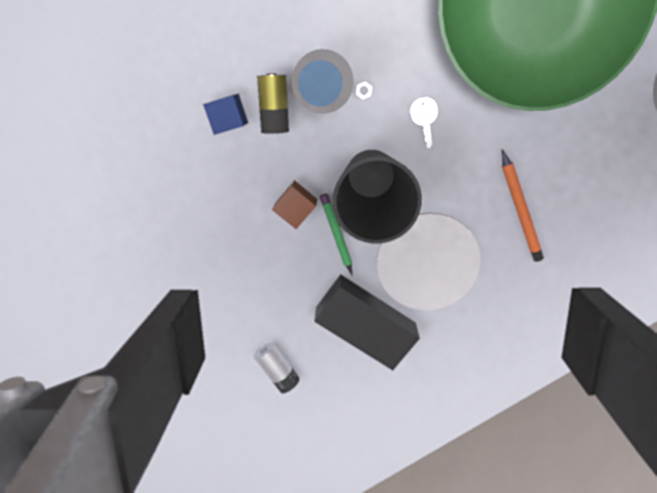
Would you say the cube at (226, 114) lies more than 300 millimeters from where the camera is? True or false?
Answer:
True.
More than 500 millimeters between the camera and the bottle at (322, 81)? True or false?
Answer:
False.
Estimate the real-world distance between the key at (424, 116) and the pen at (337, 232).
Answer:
136 millimeters.
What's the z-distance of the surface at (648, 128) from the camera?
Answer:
481 millimeters.
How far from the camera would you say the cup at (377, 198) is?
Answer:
499 millimeters.
